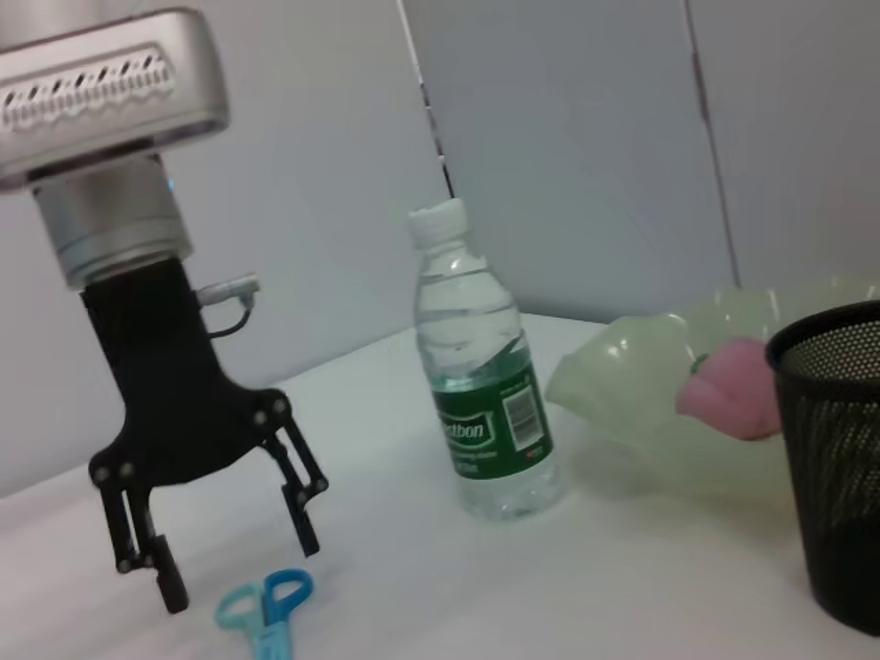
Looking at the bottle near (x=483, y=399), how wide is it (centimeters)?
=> 5.8 centimeters, roughly.
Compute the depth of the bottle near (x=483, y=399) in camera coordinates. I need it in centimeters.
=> Looks like 44.4 centimeters.
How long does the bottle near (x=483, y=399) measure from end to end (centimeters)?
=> Around 17.6 centimeters, longest side.
